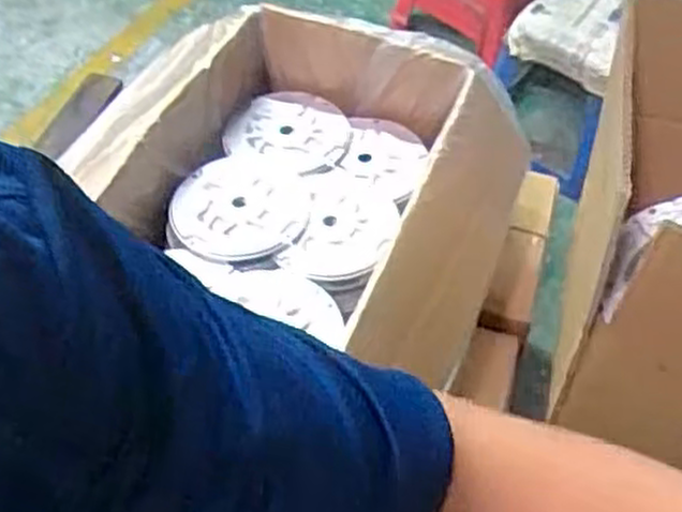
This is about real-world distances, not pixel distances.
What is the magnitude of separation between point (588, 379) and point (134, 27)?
1.70 metres

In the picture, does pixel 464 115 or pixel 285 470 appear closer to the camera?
pixel 285 470

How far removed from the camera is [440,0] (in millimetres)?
2136

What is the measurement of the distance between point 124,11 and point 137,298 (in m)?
1.99

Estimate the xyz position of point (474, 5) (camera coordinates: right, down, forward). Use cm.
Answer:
(33.5, -62.9, 213.0)

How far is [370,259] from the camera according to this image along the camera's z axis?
840mm

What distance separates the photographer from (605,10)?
163.4 cm

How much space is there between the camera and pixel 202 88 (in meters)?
0.88

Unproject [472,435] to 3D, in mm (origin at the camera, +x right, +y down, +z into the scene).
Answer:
(55, 75, 359)

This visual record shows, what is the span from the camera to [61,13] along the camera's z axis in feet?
6.99

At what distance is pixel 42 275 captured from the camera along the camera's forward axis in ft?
0.81

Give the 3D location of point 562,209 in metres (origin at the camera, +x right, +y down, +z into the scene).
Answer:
(0.476, -0.100, 1.834)

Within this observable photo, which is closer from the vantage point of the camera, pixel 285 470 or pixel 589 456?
pixel 285 470

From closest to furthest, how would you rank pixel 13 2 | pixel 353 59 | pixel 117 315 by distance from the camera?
pixel 117 315 < pixel 353 59 < pixel 13 2

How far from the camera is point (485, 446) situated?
1.174 ft

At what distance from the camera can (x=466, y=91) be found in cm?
88.4

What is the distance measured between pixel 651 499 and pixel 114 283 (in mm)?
227

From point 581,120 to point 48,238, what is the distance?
69.89 inches

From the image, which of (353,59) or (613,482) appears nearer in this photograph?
(613,482)

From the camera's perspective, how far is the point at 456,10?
2144 mm

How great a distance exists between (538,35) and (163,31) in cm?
92.1

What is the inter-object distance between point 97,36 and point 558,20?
3.613 feet

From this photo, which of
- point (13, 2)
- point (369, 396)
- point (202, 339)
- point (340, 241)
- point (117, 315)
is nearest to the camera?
point (117, 315)
